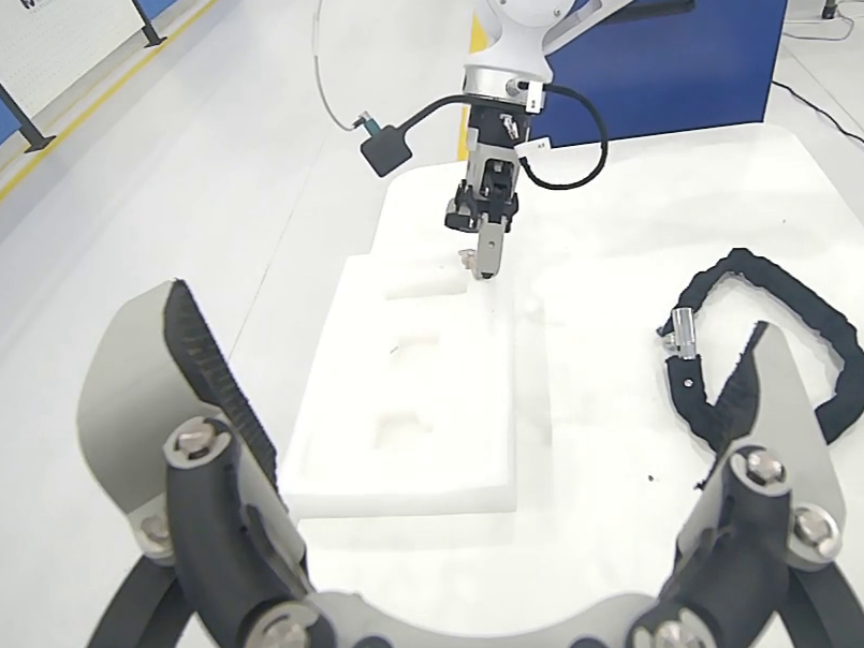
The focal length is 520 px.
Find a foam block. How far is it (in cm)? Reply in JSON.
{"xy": [410, 413], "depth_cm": 47.0}
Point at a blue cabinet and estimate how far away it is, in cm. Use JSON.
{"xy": [688, 38], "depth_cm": 72.2}
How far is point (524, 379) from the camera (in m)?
0.511
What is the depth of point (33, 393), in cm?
151.0
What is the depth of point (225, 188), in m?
2.085
